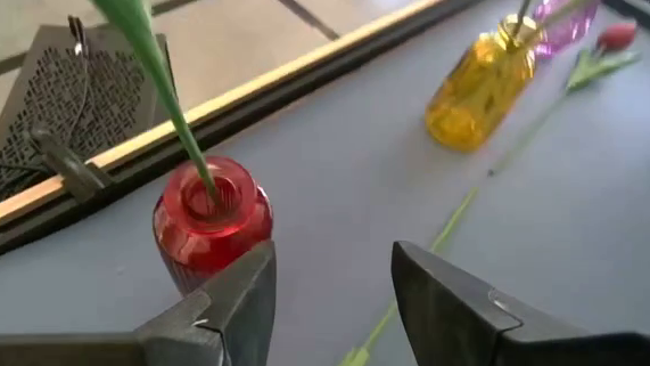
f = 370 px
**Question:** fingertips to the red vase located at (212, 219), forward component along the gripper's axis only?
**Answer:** 33 millimeters

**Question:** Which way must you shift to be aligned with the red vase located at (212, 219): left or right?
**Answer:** left

